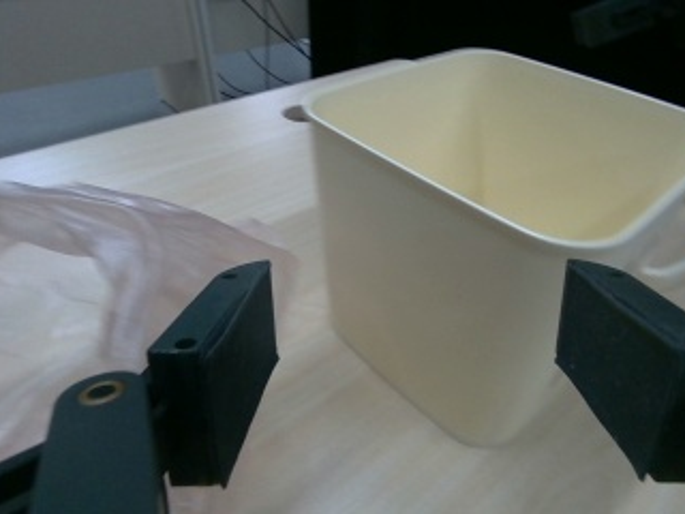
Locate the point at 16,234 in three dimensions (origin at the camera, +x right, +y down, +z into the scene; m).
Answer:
(-0.249, -0.017, 0.375)

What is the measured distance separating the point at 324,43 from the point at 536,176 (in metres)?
1.519

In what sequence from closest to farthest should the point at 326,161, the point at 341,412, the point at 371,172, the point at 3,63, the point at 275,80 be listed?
the point at 371,172, the point at 326,161, the point at 341,412, the point at 3,63, the point at 275,80

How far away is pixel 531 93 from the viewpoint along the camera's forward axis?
10.89 inches

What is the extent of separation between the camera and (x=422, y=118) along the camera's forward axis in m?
0.278

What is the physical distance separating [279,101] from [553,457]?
0.493 meters

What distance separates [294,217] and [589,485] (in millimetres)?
279

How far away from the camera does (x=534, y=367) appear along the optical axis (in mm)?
193

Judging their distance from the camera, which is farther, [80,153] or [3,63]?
[3,63]

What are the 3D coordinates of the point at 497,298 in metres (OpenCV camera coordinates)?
(0.059, 0.016, 0.171)

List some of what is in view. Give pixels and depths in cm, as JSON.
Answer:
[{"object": "plastic bag", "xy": [43, 266], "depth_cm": 34.6}]

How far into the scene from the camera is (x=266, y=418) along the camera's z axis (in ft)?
0.833

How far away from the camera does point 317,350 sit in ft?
0.949

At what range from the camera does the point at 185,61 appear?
1.708 meters

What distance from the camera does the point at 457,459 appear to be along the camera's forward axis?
23.4 cm

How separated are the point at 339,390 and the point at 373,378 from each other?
0.022 m

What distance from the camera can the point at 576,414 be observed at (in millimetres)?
252

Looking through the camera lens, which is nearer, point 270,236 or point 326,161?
point 326,161
